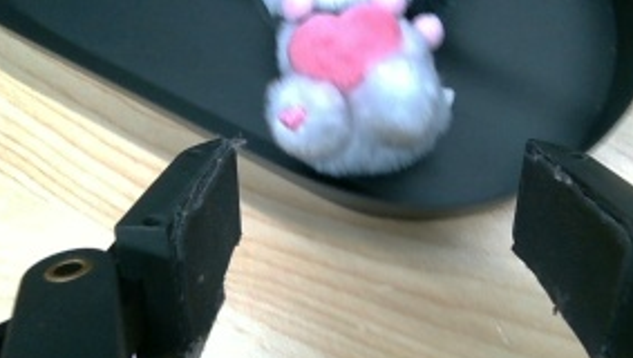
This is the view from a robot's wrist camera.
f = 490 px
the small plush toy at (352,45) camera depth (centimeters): 12.9
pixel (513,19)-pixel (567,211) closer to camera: pixel (567,211)
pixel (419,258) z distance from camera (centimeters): 16.7
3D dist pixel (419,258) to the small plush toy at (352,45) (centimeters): 7.8
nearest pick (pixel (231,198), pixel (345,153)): pixel (231,198)
